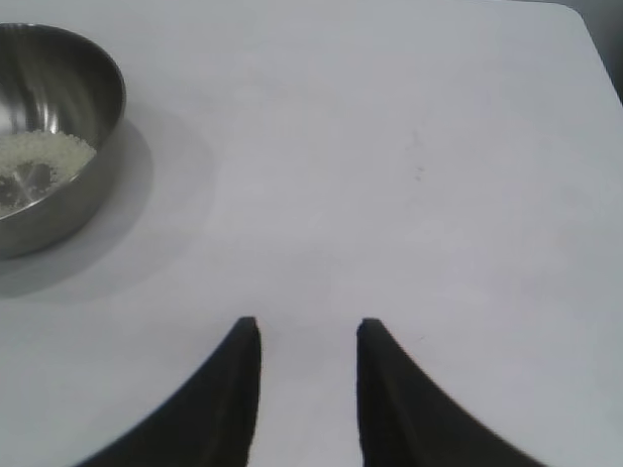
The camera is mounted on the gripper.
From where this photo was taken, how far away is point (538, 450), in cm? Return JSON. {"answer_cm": 31.4}
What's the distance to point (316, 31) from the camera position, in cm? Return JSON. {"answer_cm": 55.8}
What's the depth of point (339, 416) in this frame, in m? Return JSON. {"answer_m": 0.324}
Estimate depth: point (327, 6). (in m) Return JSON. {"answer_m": 0.585}
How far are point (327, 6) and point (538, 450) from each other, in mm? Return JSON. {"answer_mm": 487}
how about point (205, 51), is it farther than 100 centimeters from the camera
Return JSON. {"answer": false}
